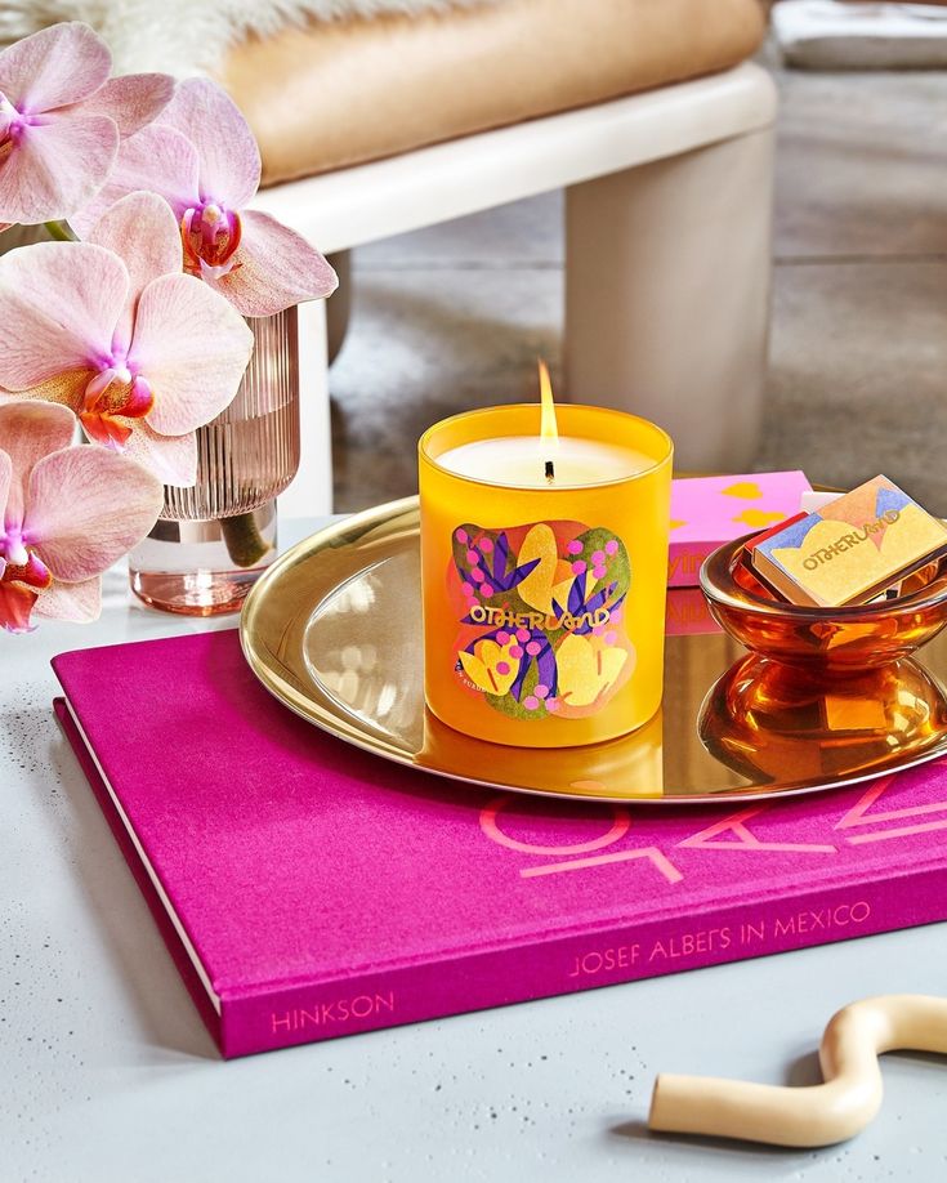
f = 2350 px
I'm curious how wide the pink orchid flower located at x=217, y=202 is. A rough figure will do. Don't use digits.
Seven centimetres
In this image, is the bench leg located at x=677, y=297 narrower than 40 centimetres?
Yes
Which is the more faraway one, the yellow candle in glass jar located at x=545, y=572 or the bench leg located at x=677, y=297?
The bench leg
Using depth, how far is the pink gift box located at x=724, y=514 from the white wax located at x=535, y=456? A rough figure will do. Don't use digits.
Fifteen centimetres
